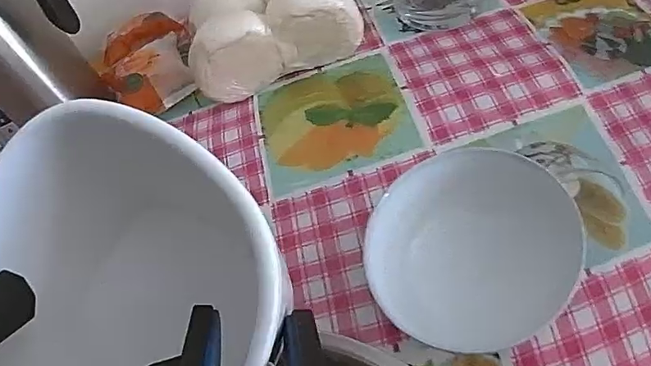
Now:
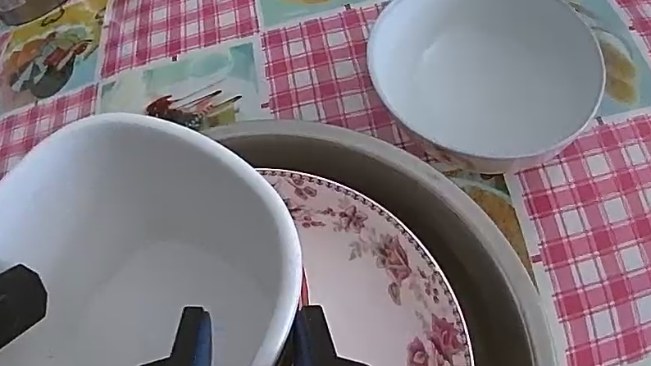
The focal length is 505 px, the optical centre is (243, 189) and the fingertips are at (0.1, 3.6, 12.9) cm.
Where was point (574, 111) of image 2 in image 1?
[558, 283]
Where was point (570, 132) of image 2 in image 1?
[557, 307]
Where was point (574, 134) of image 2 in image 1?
[561, 305]
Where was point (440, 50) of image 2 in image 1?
[430, 241]
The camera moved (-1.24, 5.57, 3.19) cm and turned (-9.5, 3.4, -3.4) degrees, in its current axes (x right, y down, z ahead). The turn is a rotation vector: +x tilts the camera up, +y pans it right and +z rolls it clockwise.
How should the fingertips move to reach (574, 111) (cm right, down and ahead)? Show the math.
In image 1: (558, 283)
Lens distortion: too large to triangulate
Estimated depth: about 18.9 cm
Right of the camera: about 14.8 cm
Down from the camera: about -3.5 cm
Offset = (right, down, depth) - fingertips = (14.8, -3.5, 18.9) - (0.1, 3.6, 12.9) = (14.7, -7.1, 6.0) cm
Between the fingers? no
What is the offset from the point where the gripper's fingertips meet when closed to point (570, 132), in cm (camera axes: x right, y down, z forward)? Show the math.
In image 1: (557, 307)
Lens distortion: too large to triangulate
Estimated depth: about 17.9 cm
Right of the camera: about 13.7 cm
Down from the camera: about -2.4 cm
Offset = (right, down, depth) - fingertips = (13.7, -2.4, 17.9) - (0.1, 3.6, 12.9) = (13.6, -6.0, 5.0) cm
Between the fingers? no
